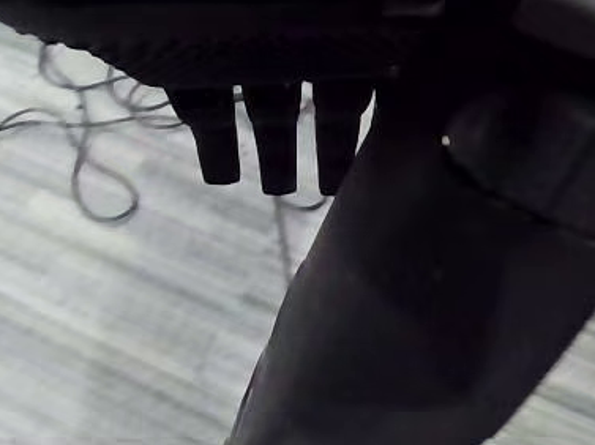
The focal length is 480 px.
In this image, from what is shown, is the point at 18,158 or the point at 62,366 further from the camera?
the point at 18,158

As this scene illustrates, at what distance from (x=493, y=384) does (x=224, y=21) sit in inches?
2.55

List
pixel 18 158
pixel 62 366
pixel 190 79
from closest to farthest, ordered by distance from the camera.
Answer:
pixel 190 79 → pixel 62 366 → pixel 18 158

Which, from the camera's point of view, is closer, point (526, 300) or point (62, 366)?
point (526, 300)

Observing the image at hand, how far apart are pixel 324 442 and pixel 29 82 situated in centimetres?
89.8

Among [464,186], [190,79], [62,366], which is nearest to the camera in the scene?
[464,186]

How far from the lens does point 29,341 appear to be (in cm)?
62.6

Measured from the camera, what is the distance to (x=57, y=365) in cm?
61.7

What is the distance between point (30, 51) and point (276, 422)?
36.95 inches

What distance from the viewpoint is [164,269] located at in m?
0.69

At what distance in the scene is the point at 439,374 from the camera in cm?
7.2

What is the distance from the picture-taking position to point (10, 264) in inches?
26.42

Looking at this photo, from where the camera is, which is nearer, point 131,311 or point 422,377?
point 422,377

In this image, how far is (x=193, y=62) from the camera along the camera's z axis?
7.3cm

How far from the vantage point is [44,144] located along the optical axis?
765 millimetres

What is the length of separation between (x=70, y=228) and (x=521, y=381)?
2.392 ft

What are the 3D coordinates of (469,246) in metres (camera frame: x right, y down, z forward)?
(0.023, 0.003, 0.063)

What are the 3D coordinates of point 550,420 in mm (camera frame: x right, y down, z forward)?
(340, 266, 638)

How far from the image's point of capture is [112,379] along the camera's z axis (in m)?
0.61

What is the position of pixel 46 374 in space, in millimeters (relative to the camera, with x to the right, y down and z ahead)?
(-310, 188, 610)

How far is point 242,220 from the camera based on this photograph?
74.0 cm

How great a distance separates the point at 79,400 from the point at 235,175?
0.54 m

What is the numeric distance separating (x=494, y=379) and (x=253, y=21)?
0.202 feet
